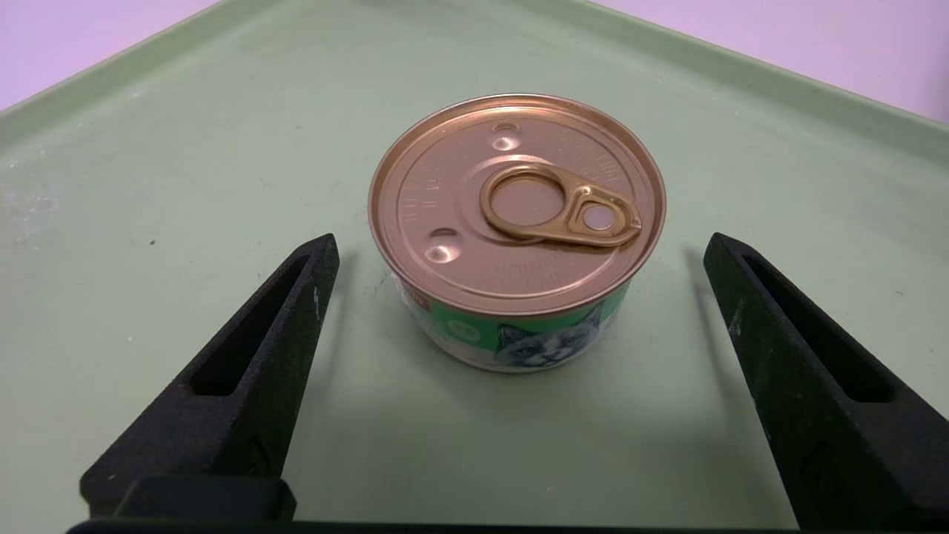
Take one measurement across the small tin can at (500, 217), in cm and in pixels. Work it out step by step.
Physical span ≈ 6.3 cm
Opposite edges: (387, 152), (626, 291)
Span in pixels = √((626 − 387)² + (291 − 152)²) = 276 px
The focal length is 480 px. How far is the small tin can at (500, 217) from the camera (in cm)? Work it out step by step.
Depth = focal length × physical span ÷ span in pixels = 480 × 6.3 ÷ 276 = 11.0 cm
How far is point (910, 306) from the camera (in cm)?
12.7
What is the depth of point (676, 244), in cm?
14.3
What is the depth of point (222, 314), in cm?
13.8
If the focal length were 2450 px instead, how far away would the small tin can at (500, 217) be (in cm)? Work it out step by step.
Depth = focal length × physical span ÷ span in pixels = 2450 × 6.3 ÷ 276 = 55.9 cm
